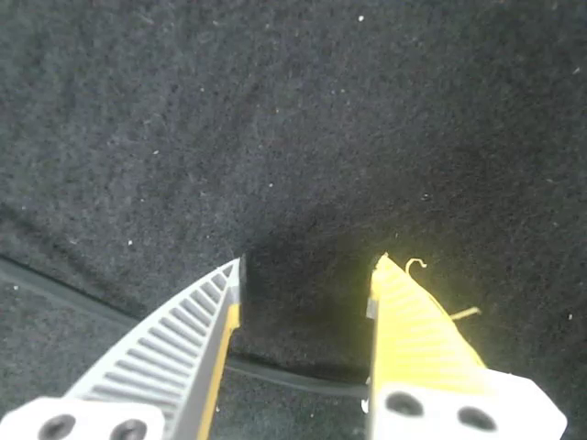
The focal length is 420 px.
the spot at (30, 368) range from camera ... 13.1 centimeters.
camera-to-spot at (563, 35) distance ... 11.1 centimeters.
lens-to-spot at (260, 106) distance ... 11.2 centimeters.
